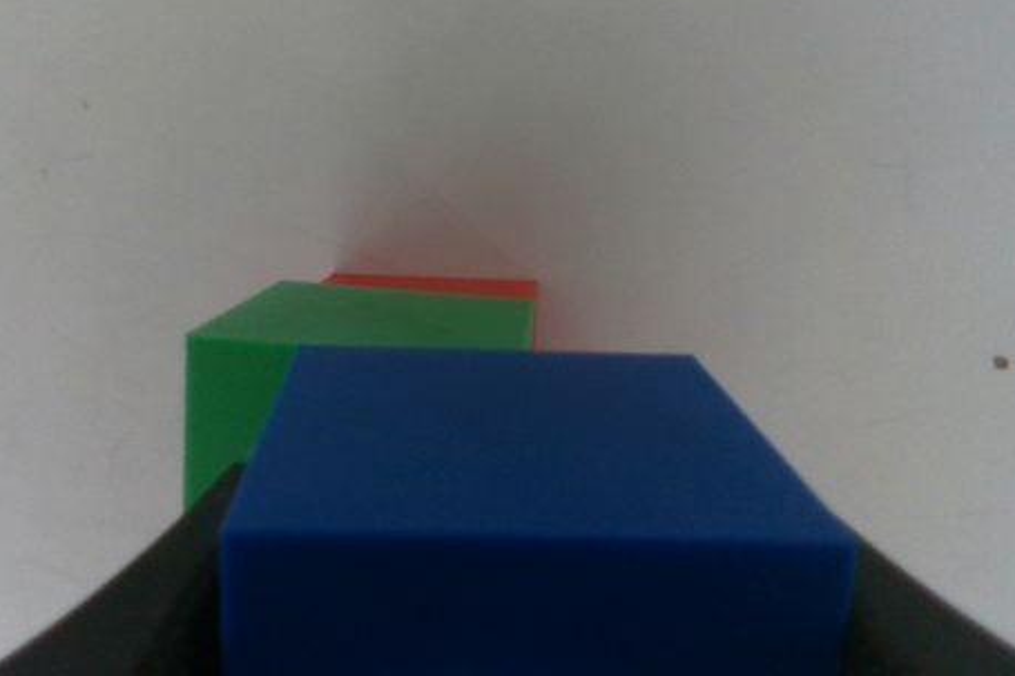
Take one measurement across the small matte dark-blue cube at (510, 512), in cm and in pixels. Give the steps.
Physical span: about 5.5 cm
Edge pixels: (230, 512), (826, 512)
Span in pixels = 826 - 230 = 596 px
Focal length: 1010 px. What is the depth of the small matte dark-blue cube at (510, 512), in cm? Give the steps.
Depth = focal length * physical span / span in pixels = 1010 * 5.5 / 596 = 9.3 cm
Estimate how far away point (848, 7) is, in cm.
22.3
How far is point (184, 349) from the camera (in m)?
0.248
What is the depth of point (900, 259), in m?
0.229
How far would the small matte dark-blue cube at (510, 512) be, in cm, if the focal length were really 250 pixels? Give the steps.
Depth = focal length * physical span / span in pixels = 250 * 5.5 / 596 = 2.3 cm
